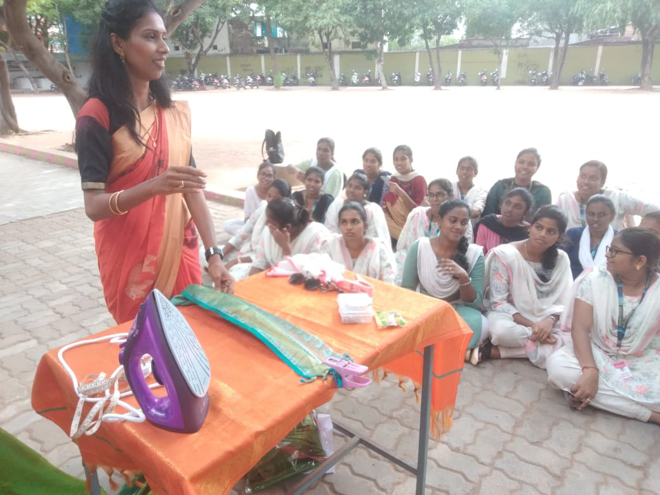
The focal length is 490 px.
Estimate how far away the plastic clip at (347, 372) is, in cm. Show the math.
Edges: (324, 362), (370, 378)
Physical size ~ 13.6 cm
Apparent size = sqrt((370 - 324)**2 + (378 - 362)**2) = 49 px
Depth = focal length * physical size / apparent size = 490 * 13.6 / 49 = 136.0 cm
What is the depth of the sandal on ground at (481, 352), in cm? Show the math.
Edges: (468, 358), (492, 348)
Physical size ~ 16.5 cm
Apparent size = sqrt((492 - 468)**2 + (358 - 348)**2) = 26 px
Depth = focal length * physical size / apparent size = 490 * 16.5 / 26 = 311.0 cm
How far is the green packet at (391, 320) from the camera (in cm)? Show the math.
Edges: (375, 320), (403, 318)
Physical size ~ 9.6 cm
Apparent size = sqrt((403 - 375)**2 + (320 - 318)**2) = 28 px
Depth = focal length * physical size / apparent size = 490 * 9.6 / 28 = 168.0 cm
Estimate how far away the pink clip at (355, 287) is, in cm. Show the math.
Edges: (332, 283), (373, 288)
Physical size ~ 15.6 cm
Apparent size = sqrt((373 - 332)**2 + (288 - 283)**2) = 41 px
Depth = focal length * physical size / apparent size = 490 * 15.6 / 41 = 186.4 cm
